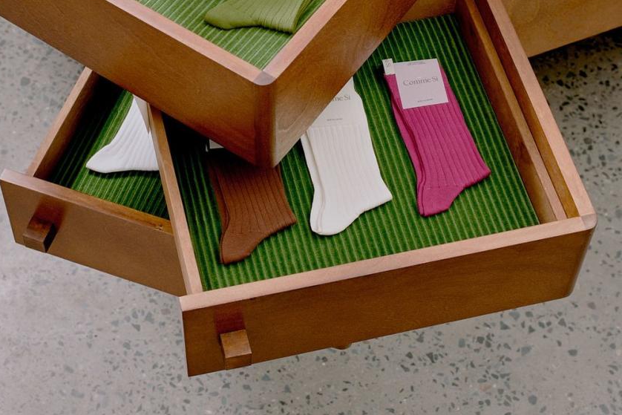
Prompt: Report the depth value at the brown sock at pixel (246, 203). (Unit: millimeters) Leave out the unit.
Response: 2477

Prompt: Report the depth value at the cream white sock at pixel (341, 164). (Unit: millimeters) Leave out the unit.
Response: 2555

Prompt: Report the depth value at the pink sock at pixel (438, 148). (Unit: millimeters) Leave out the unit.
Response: 2566

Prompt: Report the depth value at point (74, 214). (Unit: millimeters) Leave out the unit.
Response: 2527

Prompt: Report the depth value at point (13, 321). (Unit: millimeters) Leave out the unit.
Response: 2879

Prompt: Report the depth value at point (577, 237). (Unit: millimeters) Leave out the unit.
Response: 2313

